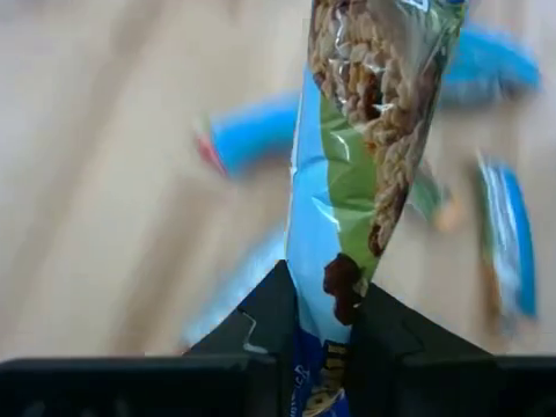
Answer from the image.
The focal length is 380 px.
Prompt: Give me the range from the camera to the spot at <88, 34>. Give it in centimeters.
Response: 24.3 cm.

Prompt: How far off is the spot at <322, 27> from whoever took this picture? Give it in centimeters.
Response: 7.1 cm.

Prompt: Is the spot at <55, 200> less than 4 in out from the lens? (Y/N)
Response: N.

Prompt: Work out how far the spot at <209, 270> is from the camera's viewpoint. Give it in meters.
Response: 0.225 m.

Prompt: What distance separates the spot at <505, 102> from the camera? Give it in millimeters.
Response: 321 mm.

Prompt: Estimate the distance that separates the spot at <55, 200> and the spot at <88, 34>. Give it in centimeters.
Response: 11.3 cm.

